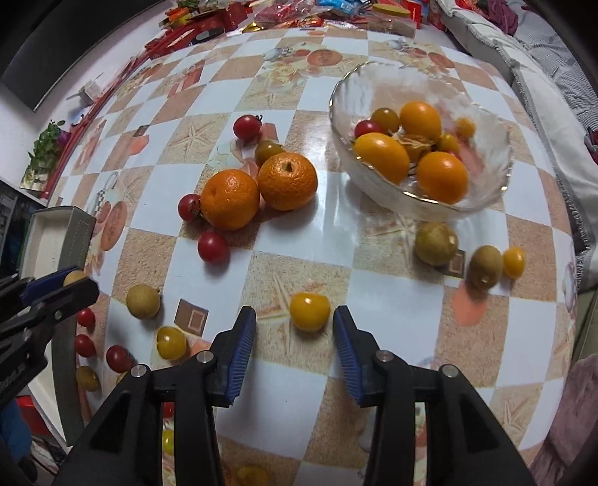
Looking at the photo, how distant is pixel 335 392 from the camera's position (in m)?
0.115

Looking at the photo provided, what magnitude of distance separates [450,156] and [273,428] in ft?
0.651

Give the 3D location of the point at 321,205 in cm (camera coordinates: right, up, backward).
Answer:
(1.8, 3.3, -14.6)

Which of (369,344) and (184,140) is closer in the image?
(369,344)

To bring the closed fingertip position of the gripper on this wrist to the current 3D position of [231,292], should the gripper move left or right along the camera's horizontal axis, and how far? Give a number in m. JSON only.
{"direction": "left", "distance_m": 0.040}

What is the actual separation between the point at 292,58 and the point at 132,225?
25.8 cm

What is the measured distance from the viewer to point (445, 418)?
0.143 ft

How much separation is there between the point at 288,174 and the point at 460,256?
12.2 cm

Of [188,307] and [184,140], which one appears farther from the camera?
[184,140]

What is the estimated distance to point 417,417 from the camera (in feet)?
0.334

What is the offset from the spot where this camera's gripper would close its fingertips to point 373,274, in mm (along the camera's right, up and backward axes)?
(46, 25, -1)

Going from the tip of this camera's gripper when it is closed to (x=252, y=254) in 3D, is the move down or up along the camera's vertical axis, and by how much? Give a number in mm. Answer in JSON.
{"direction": "up", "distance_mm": 37}

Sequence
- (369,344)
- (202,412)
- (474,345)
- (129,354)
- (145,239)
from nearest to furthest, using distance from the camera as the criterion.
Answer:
(202,412) → (369,344) → (474,345) → (129,354) → (145,239)

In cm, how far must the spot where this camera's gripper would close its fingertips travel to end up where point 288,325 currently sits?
0.6

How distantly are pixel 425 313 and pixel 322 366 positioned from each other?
6.9 centimetres

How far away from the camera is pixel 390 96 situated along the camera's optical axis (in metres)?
0.136

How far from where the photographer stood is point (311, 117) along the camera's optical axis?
6.66 inches

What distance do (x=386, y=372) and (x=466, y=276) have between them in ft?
0.330

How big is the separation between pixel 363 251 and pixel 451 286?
6.3cm

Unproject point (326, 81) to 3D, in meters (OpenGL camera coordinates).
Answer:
(0.033, 0.175, -0.182)

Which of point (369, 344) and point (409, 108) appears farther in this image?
point (409, 108)

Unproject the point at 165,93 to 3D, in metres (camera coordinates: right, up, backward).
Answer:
(-0.182, 0.230, -0.229)

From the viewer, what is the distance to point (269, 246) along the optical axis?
0.474 feet

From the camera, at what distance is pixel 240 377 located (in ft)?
0.261

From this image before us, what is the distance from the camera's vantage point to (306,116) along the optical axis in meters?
0.171

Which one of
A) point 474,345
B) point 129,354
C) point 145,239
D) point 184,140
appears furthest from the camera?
point 184,140

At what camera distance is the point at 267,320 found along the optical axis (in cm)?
13.2
